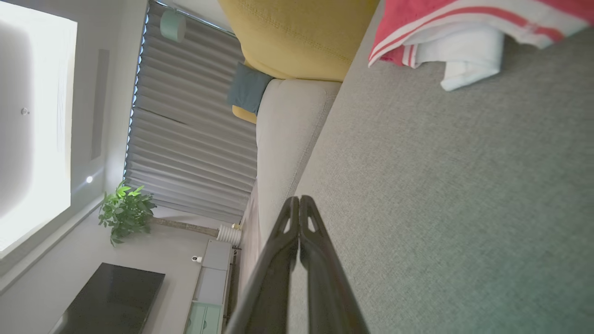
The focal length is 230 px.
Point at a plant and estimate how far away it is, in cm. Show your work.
Location: (124, 210)
Edge pixels: (99, 221), (150, 201)
Apparent size = sqrt((150 - 99)**2 + (221 - 201)**2) = 55 px
Real size ~ 71.5 cm
Depth = focal length * real size / apparent size = 230 * 71.5 / 55 = 299.0 cm
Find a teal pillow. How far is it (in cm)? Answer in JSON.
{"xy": [250, 81], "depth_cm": 257.4}
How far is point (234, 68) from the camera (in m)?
3.349
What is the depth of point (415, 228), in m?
0.154
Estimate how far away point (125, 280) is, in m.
2.587
